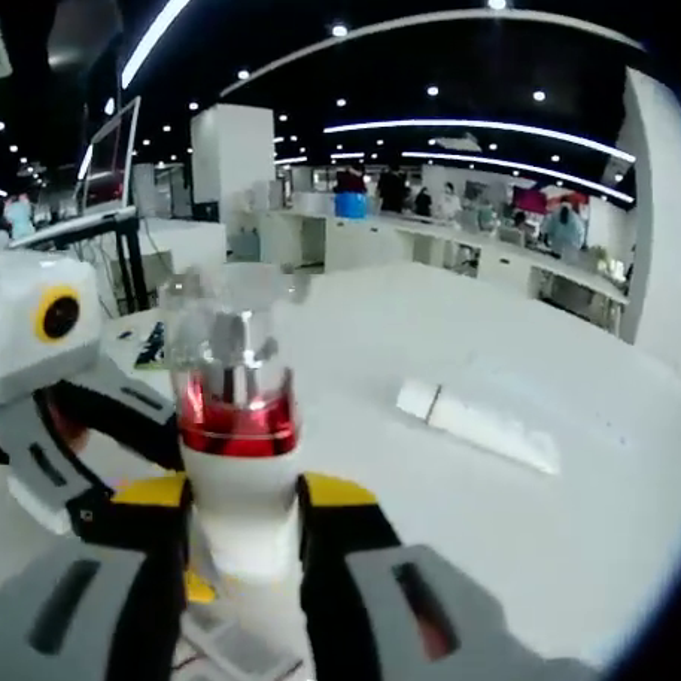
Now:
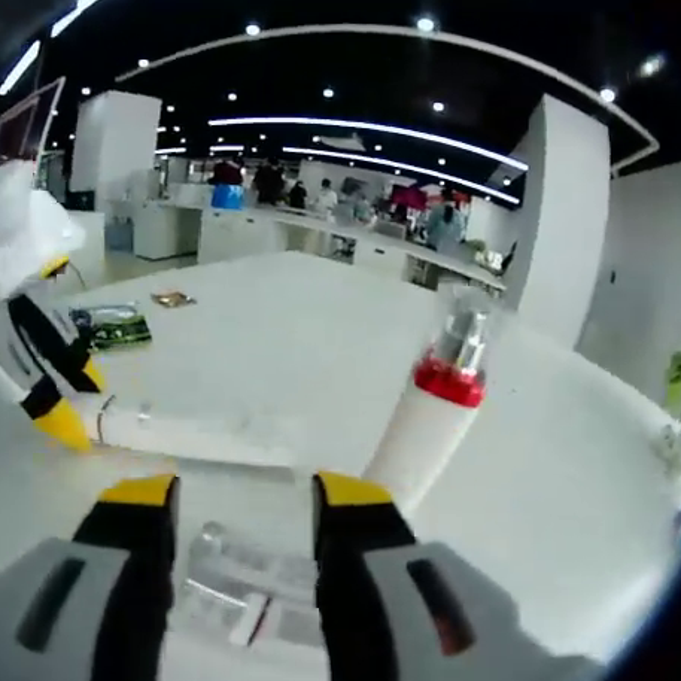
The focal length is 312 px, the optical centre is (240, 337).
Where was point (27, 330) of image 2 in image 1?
moved
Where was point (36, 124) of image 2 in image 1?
[121, 145]
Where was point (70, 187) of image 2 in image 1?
[194, 198]
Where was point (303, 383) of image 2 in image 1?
[378, 420]
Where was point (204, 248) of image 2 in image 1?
[330, 258]
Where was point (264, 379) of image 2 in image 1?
[335, 411]
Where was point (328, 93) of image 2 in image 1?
[433, 90]
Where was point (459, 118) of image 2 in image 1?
[560, 107]
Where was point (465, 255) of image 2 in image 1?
[588, 264]
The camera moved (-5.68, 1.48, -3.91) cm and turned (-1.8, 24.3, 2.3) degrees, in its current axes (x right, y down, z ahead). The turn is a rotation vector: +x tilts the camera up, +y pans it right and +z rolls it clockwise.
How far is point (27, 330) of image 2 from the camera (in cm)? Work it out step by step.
Same point in image 1: it moved, so can't triangulate
Estimated depth: about 20.5 cm
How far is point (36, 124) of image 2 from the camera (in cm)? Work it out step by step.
Same point in image 1: (121, 145)
Lens distortion: too large to triangulate
Estimated depth: about 40.0 cm
